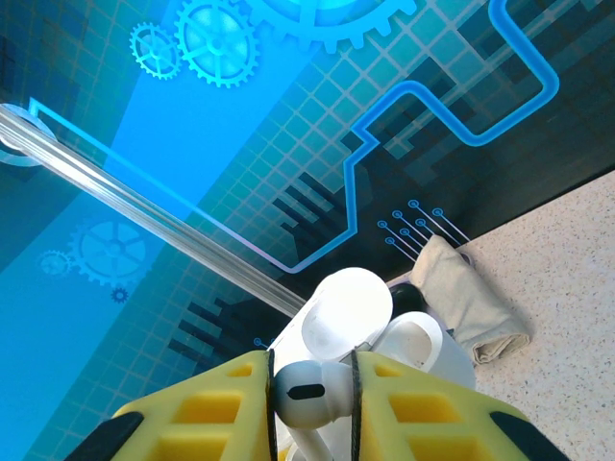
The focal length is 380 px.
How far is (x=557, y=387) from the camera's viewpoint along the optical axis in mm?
407

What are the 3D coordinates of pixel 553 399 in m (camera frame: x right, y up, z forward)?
(0.265, -0.179, 0.404)

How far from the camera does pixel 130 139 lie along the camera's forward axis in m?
0.695

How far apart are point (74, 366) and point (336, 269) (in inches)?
20.01

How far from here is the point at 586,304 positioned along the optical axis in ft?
1.418

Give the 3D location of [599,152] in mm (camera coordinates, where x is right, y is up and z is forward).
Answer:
(392, 111, 502)

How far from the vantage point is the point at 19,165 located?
27.62 inches

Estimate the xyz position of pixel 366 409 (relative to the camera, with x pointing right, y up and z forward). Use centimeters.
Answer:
(1.0, -3.0, 6.4)

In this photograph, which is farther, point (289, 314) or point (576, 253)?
point (289, 314)

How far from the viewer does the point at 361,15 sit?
0.460 m

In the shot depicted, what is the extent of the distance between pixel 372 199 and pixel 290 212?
0.535 feet

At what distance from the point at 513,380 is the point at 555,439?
78 millimetres

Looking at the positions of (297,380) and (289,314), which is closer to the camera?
(297,380)

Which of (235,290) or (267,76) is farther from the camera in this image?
(235,290)

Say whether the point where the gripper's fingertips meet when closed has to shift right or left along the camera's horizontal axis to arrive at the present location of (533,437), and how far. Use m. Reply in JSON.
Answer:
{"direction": "right", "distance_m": 0.032}

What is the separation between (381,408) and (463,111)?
52.7 cm

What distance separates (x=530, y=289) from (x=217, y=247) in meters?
0.612

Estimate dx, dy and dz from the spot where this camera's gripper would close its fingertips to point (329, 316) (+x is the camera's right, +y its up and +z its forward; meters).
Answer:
(0.004, 0.011, 0.016)

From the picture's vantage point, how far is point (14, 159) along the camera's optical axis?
2.300 ft

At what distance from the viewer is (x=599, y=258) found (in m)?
0.452

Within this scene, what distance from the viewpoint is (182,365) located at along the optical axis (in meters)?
0.715

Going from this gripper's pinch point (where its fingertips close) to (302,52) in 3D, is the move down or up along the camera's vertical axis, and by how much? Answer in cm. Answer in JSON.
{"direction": "up", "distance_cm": 28.2}

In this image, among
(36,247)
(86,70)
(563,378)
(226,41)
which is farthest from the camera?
(36,247)

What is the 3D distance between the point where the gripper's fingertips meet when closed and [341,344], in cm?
1.6

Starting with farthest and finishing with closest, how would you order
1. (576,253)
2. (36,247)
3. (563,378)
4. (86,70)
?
(36,247) > (86,70) > (576,253) > (563,378)

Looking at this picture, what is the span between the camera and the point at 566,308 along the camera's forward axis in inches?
17.71

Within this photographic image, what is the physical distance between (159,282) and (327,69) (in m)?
0.525
